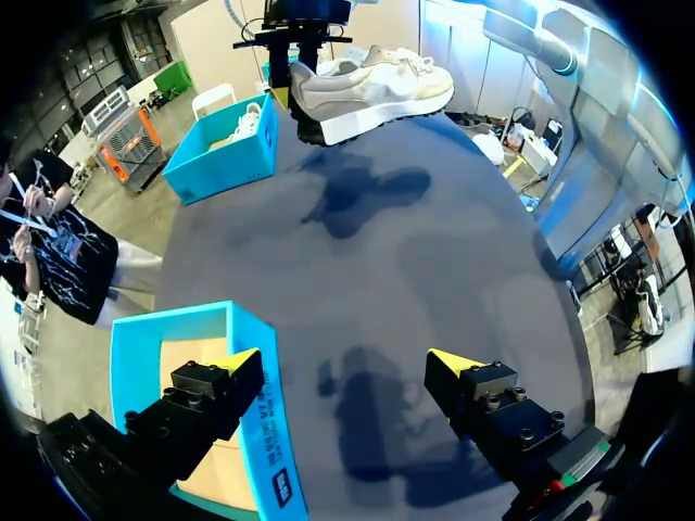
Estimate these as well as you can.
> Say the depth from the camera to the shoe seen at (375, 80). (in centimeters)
20.9 centimeters or so.
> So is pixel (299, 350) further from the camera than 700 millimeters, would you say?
No.
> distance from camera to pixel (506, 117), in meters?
About 1.909 meters from the camera.
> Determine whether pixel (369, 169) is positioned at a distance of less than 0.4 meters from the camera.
No.
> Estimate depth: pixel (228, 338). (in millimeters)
It's about 227 millimeters away.
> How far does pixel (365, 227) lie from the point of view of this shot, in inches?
The depth is 18.0 inches.
